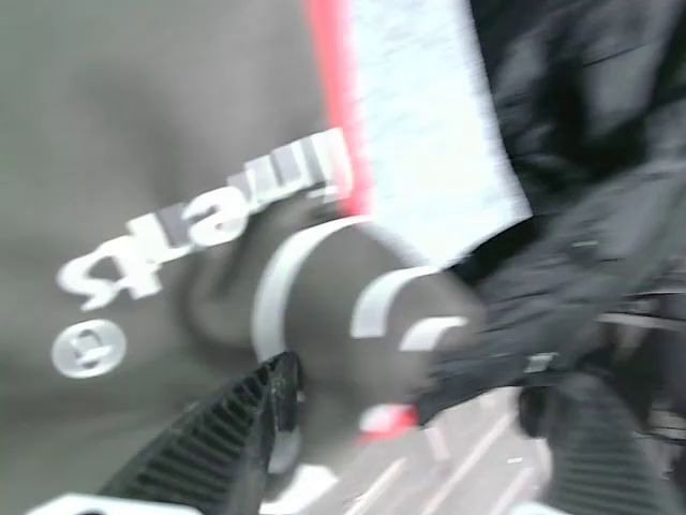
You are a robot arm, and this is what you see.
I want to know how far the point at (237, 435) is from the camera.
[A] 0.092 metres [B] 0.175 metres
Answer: A
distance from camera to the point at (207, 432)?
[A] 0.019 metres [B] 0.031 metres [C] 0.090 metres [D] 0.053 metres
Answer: C
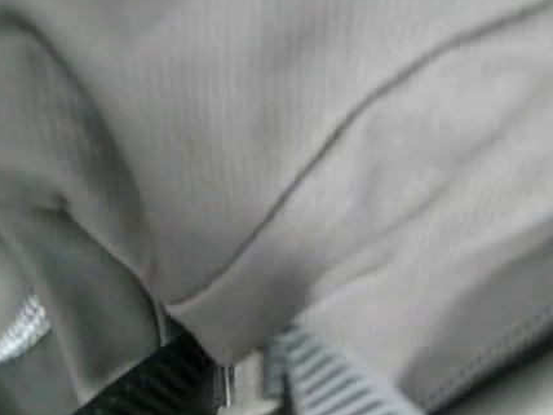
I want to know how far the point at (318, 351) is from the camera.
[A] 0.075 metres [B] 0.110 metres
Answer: B
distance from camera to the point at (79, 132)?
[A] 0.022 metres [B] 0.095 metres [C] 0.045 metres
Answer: B
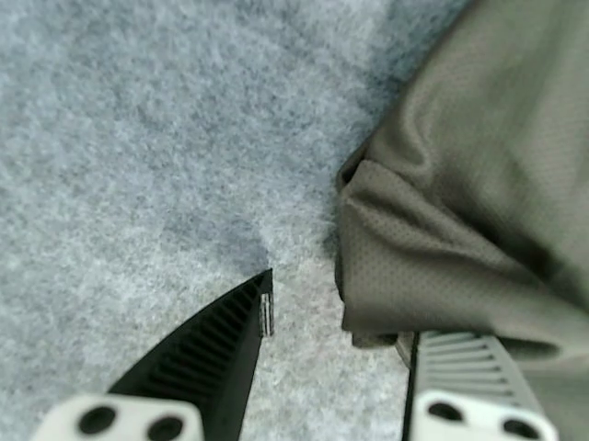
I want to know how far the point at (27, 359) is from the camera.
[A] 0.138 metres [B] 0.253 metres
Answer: A
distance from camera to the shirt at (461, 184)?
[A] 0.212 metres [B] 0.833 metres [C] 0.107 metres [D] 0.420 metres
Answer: C
